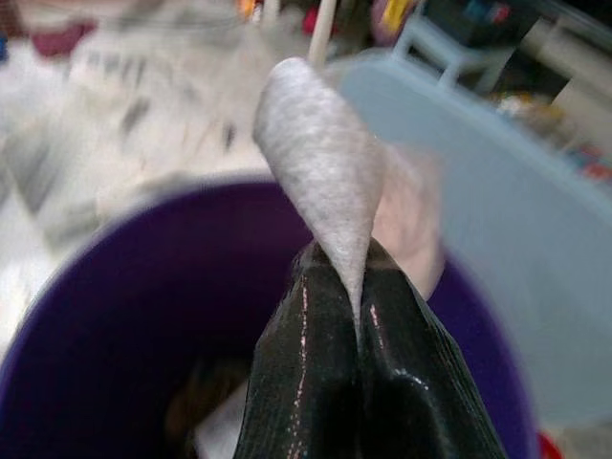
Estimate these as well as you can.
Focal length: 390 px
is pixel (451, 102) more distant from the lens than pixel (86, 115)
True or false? False.
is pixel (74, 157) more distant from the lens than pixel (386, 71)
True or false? True.
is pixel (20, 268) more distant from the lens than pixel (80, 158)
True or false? False.
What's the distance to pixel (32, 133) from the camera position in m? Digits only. 1.022
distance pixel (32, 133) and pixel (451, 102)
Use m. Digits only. 1.111
